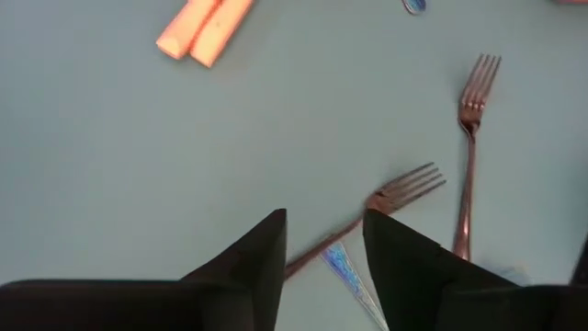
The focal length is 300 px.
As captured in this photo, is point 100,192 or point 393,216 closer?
point 100,192

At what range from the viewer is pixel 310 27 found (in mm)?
256

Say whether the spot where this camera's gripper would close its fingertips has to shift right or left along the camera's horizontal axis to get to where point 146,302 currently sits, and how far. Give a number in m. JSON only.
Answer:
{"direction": "left", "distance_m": 0.028}

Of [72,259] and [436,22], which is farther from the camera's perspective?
[436,22]

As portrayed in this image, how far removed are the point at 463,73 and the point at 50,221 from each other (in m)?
0.368

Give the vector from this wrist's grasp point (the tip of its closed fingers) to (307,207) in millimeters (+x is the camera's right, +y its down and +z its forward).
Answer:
(-1, 13, 138)

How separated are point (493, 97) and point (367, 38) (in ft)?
0.455

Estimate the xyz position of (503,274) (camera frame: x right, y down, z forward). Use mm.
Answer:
(195, 99, 276)

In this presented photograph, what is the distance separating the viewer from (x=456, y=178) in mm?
273

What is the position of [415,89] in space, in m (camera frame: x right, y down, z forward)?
(0.109, -0.072, 0.271)

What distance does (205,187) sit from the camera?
234mm

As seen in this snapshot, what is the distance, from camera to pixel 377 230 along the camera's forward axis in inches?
3.53

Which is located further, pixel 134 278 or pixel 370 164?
pixel 370 164

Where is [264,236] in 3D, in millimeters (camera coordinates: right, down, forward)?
(-9, 18, 80)

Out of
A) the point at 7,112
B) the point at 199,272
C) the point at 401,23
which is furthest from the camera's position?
the point at 401,23

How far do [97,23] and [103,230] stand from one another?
0.517ft

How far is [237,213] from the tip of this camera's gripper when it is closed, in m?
0.141

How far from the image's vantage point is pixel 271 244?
0.075 metres

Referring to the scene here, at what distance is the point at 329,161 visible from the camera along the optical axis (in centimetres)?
25.3

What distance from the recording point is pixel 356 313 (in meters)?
0.249

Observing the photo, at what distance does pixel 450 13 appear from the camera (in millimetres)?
282

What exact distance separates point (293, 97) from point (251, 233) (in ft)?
0.608

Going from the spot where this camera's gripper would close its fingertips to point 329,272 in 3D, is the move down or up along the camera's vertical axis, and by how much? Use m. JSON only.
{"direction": "down", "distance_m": 0.067}

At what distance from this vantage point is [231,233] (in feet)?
0.772

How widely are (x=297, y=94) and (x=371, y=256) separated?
0.182 metres

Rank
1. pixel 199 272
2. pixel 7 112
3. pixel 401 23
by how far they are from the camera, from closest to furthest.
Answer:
pixel 199 272 < pixel 7 112 < pixel 401 23

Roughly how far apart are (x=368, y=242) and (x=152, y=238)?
18.6 cm
